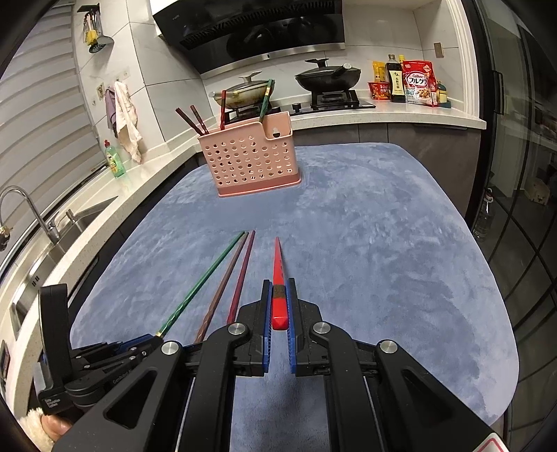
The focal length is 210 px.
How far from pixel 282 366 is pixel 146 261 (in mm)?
304

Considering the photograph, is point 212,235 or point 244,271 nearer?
point 244,271

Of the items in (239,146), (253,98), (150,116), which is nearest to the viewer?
(239,146)

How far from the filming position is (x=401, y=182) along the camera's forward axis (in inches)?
14.33

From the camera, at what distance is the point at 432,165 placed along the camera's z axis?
0.73m

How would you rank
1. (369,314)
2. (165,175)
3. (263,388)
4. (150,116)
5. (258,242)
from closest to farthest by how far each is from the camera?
(263,388)
(369,314)
(258,242)
(165,175)
(150,116)

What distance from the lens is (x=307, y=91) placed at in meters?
1.10

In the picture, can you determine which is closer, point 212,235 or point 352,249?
point 352,249

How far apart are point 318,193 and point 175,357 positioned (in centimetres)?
37.1

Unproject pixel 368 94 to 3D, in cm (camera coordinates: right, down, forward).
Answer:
(53.8, -84.6, 102.4)

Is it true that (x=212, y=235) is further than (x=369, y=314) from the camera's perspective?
Yes

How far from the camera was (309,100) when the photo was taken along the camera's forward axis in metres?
1.11

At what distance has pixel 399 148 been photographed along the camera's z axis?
0.50 metres

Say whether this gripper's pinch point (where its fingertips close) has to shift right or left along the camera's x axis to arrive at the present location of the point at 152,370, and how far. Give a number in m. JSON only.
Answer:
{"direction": "left", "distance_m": 0.040}

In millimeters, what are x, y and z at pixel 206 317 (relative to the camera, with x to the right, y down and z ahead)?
(-86, 98, 230)

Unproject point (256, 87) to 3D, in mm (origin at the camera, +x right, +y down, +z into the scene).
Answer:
(-106, -670, 817)

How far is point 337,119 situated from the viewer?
26.99 inches

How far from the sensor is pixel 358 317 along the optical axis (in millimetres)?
199

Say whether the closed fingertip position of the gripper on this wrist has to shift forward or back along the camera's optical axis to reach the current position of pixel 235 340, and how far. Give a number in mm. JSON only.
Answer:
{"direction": "back", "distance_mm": 62}

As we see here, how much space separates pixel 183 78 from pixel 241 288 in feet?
4.08

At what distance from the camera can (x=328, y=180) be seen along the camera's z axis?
0.42m

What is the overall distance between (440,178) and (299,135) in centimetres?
66.5

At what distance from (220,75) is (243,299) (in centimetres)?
140.0

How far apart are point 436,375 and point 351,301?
0.412ft

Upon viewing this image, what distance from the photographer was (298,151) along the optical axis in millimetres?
591

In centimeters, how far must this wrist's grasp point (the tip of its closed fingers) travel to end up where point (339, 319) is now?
10.8

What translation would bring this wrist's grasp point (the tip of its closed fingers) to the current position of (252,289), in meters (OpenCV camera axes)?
(-0.034, 0.032, 0.126)
